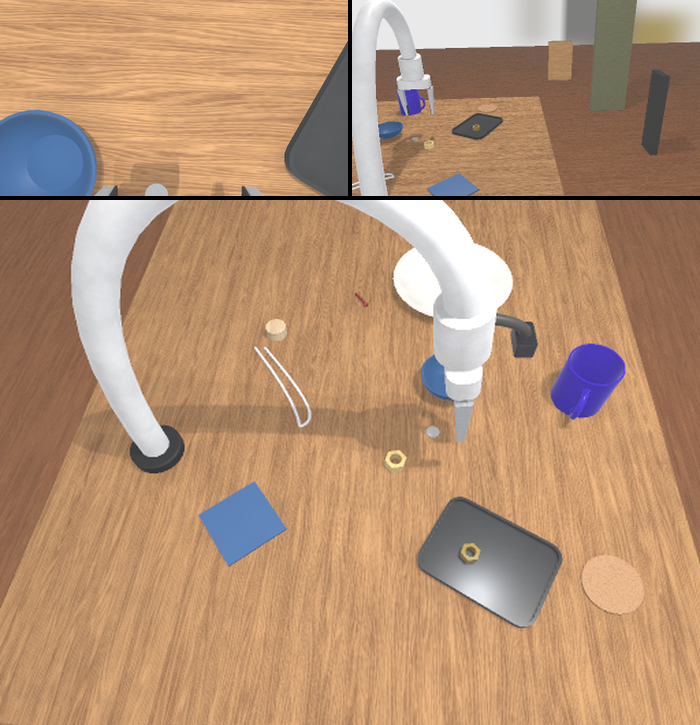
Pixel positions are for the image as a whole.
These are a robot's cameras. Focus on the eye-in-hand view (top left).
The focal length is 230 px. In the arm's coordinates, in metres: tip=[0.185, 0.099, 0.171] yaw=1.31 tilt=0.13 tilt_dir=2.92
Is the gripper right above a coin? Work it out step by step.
Coin: pixel (156, 195)
Spot straight below the gripper: (180, 164)
Offset right in the picture ≈ -0.024 m
Offset up in the picture ≈ -0.029 m
Picture right, in the arm's axes = (cos(yaw), sin(yaw)) = (cos(1.31), sin(1.31)) = (0.258, 0.966)
Picture up, in the arm's axes = (-sin(yaw), cos(yaw)) = (-0.966, 0.258)
Move = offset right · picture right + offset up · picture up = -0.024 · (0.258, 0.966) + (-0.029) · (-0.966, 0.258) = (0.022, -0.031) m
New position = tip + move = (0.185, 0.099) + (0.022, -0.031) = (0.207, 0.068) m
Distance to move = √(0.022² + (-0.031)²) = 0.038 m
Lined up (within 0.02 m)? 0.038 ≥ 0.02, so no
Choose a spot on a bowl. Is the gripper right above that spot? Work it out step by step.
Bowl: pixel (35, 167)
Spot straight below the gripper: (180, 164)
Offset right in the picture ≈ -0.146 m
Offset up in the picture ≈ -0.002 m
Picture right, in the arm's axes = (cos(yaw), sin(yaw)) = (cos(1.31), sin(1.31)) = (0.258, 0.966)
Picture up, in the arm's axes = (-sin(yaw), cos(yaw)) = (-0.966, 0.258)
Move = offset right · picture right + offset up · picture up = -0.146 · (0.258, 0.966) + (-0.002) · (-0.966, 0.258) = (-0.036, -0.142) m
New position = tip + move = (0.185, 0.099) + (-0.036, -0.142) = (0.149, -0.043) m
Distance to move = √((-0.036)² + (-0.142)²) = 0.146 m
Lined up (within 0.02 m)? 0.146 ≥ 0.02, so no
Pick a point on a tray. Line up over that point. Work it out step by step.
Tray: pixel (347, 126)
Spot straight below the gripper: (180, 164)
Offset right in the picture ≈ 0.169 m
Offset up in the picture ≈ 0.040 m
Picture right, in the arm's axes = (cos(yaw), sin(yaw)) = (cos(1.31), sin(1.31)) = (0.258, 0.966)
Picture up, in the arm's axes = (-sin(yaw), cos(yaw)) = (-0.966, 0.258)
Move = offset right · picture right + offset up · picture up = 0.169 · (0.258, 0.966) + 0.040 · (-0.966, 0.258) = (0.005, 0.174) m
New position = tip + move = (0.185, 0.099) + (0.005, 0.174) = (0.190, 0.273) m
Distance to move = √(0.005² + 0.174²) = 0.174 m
Lined up to begin with (within 0.02 m)? 0.174 ≥ 0.02, so no
